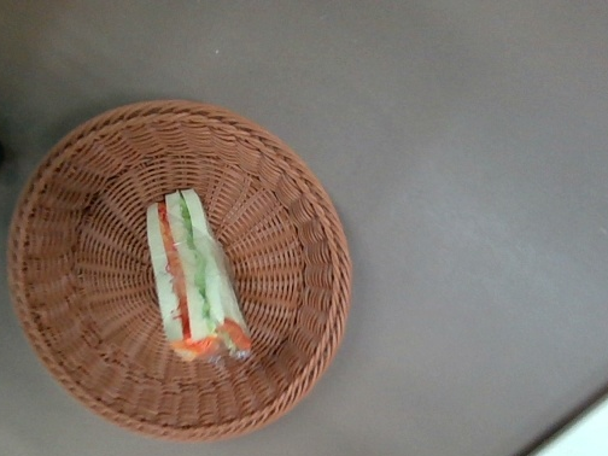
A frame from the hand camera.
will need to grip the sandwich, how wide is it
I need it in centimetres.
6.0 centimeters
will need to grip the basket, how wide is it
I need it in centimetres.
29.6 centimeters
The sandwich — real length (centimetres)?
14.3 centimeters
